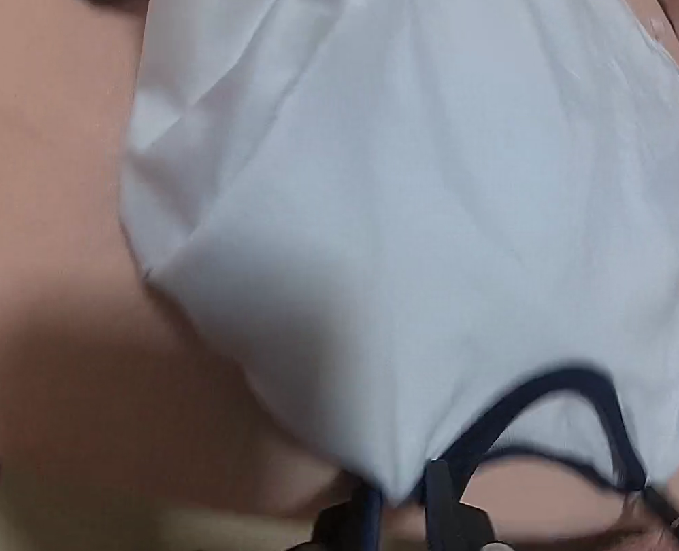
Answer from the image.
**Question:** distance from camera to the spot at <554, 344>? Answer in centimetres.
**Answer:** 15.6 centimetres.

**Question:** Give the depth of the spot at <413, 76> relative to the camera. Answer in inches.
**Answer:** 5.1 inches.

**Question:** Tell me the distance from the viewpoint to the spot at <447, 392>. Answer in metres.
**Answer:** 0.129 metres.

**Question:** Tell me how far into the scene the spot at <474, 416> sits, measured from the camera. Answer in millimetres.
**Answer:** 136 millimetres.

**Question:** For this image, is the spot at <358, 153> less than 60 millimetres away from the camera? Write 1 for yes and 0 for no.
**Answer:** 0

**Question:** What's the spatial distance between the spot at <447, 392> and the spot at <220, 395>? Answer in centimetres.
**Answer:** 7.3 centimetres.

